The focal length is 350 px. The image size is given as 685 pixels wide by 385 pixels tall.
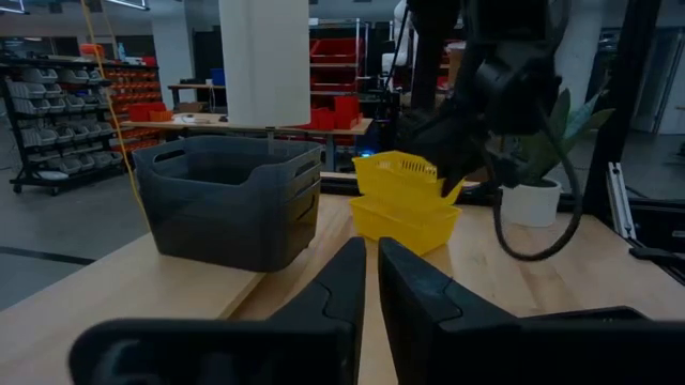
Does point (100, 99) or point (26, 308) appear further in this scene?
point (100, 99)

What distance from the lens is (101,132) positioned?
3502 millimetres

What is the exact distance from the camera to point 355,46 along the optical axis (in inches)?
132.60

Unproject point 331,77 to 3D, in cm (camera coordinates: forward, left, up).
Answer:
(342.1, 14.0, 116.9)

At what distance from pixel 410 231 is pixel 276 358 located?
490 mm

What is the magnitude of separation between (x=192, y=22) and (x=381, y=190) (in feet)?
14.049

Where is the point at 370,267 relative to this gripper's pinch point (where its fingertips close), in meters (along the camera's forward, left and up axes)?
(0.386, -0.026, -0.084)

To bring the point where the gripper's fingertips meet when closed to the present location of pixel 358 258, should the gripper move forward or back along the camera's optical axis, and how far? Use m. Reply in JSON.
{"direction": "back", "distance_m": 0.021}

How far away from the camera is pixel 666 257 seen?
1.734 feet

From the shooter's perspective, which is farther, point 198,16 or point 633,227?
point 198,16

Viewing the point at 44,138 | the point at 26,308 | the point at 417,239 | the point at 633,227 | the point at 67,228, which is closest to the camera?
the point at 26,308

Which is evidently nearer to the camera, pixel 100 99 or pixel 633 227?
pixel 633 227

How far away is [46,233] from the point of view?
227.2 centimetres

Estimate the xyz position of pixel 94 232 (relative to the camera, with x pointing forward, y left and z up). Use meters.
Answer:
(2.299, 1.680, -0.247)

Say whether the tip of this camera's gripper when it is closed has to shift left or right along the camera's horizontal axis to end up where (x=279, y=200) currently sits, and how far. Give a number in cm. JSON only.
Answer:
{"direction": "left", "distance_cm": 8.4}

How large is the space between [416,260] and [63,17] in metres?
5.089

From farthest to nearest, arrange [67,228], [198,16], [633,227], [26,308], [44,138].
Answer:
[198,16], [44,138], [67,228], [633,227], [26,308]

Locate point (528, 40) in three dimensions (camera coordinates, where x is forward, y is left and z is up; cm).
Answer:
(35.0, -18.6, 15.9)

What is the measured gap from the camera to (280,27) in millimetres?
584

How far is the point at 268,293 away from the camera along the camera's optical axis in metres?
0.430

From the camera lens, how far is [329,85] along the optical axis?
326.0cm

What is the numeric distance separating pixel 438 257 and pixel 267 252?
0.265 m

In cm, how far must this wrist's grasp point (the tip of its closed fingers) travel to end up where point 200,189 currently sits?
33.5

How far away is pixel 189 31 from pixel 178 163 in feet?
13.713

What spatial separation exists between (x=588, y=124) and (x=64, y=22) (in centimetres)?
492.9

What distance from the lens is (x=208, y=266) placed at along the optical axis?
0.423 m

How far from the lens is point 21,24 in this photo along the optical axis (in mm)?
3563
